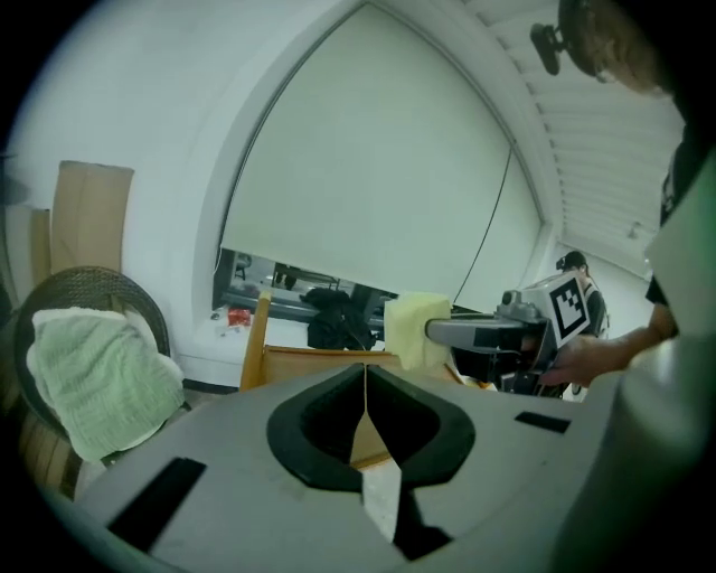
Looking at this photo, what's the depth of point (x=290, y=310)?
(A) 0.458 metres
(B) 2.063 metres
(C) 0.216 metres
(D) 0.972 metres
(D)
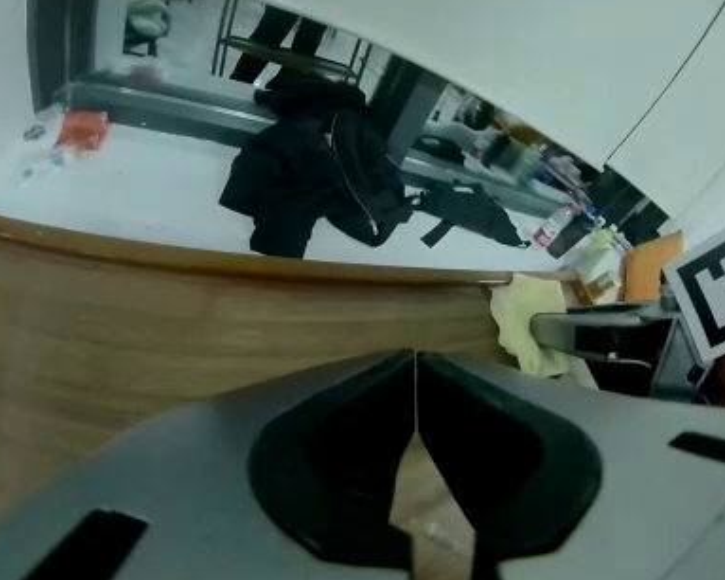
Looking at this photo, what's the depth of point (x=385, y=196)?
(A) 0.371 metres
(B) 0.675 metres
(B)
